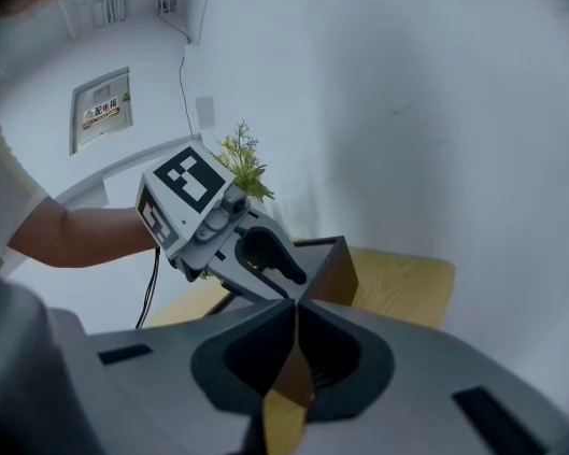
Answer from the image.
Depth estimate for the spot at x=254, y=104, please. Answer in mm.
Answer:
454 millimeters
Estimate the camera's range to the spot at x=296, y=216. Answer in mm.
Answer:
522 millimeters
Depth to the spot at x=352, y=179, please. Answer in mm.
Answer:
286 millimeters
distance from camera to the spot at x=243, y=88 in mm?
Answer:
464 millimeters
